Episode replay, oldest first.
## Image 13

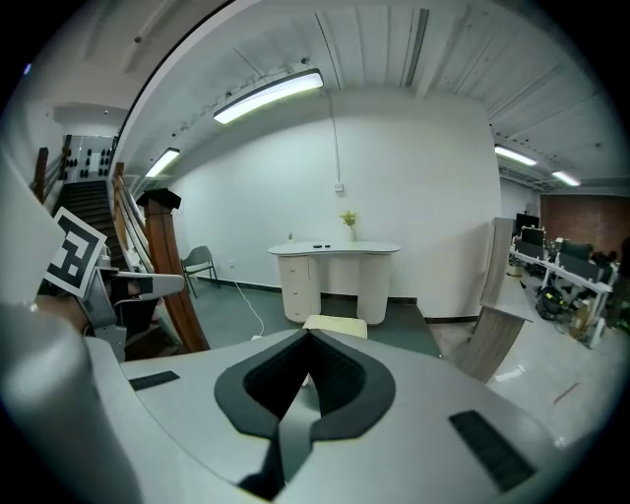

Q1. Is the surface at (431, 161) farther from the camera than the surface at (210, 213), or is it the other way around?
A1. the surface at (210, 213)

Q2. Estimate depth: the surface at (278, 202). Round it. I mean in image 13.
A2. 6 feet

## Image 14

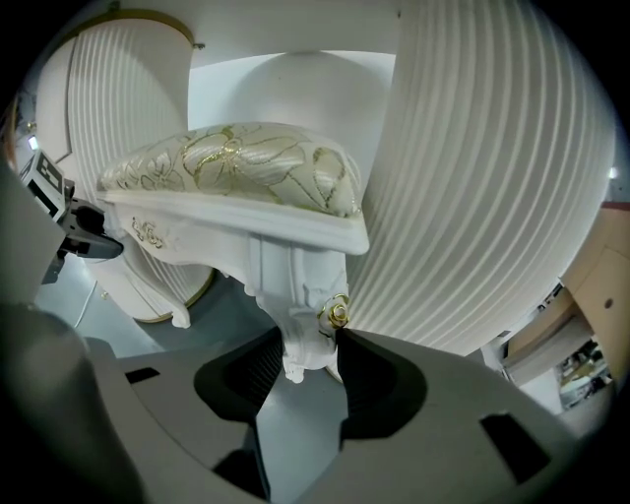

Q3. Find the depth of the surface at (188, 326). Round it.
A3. 1 foot

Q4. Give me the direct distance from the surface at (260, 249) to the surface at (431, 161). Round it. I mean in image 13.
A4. 7 feet

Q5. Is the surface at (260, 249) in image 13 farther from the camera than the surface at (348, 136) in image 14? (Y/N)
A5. Y

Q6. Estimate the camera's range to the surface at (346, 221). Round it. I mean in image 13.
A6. 5 feet

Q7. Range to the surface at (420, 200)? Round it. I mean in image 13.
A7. 4 feet

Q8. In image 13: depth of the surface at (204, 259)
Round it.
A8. 6 feet

